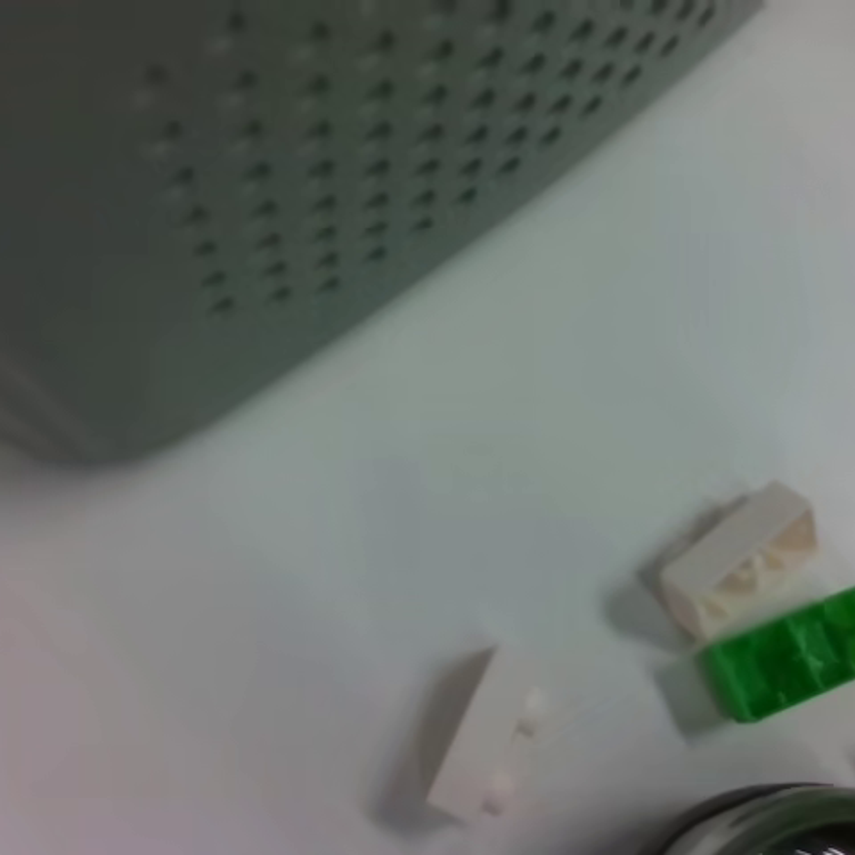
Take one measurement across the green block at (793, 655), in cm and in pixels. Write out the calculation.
Actual span ~ 1.6 cm
Edge pixels: (778, 617), (810, 698)
Span in the image = sqrt((810 - 778)**2 + (698 - 617)**2) = 87 px
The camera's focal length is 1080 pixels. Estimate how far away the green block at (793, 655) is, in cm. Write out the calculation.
Depth = focal length * actual span / span in the image = 1080 * 1.6 / 87 = 19.9 cm
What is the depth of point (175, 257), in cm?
14.5
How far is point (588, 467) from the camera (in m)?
0.231
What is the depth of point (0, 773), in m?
0.210
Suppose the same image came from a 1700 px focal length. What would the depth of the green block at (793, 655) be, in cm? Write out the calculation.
Depth = focal length * actual span / span in the image = 1700 * 1.6 / 87 = 31.3 cm
